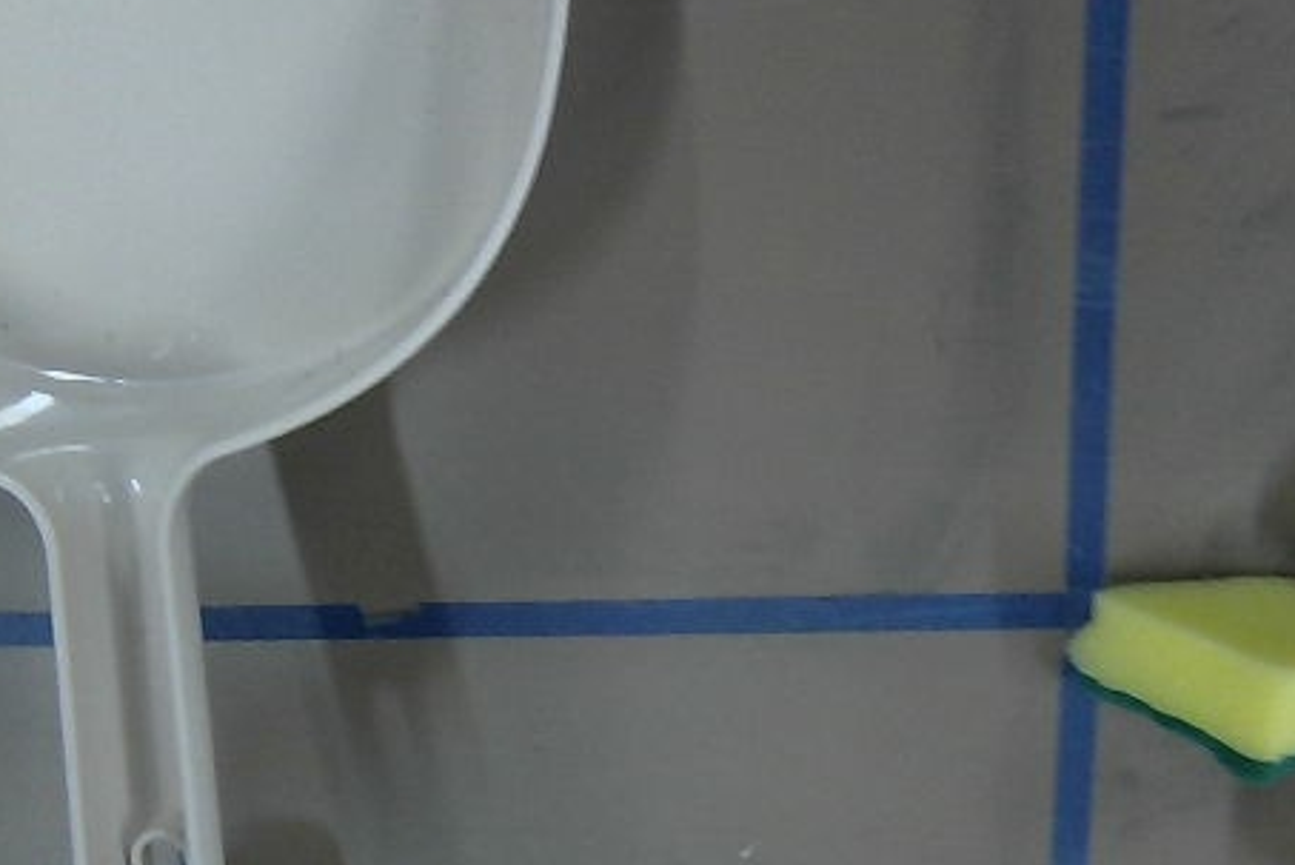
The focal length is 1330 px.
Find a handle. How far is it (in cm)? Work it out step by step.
Pixel: (112, 515)
Endpoints: (67, 759), (208, 741)
Size in the image = sqrt((208 - 67)^2 + (759 - 741)^2) = 142 px
True size: about 3.0 cm
Depth = focal length * true size / size in the image = 1330 * 3.0 / 142 = 28.1 cm
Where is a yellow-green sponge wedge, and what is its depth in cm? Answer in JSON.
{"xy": [1279, 672], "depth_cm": 29.2}
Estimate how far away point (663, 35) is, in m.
0.317
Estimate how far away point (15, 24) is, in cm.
32.4
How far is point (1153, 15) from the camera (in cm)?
30.6
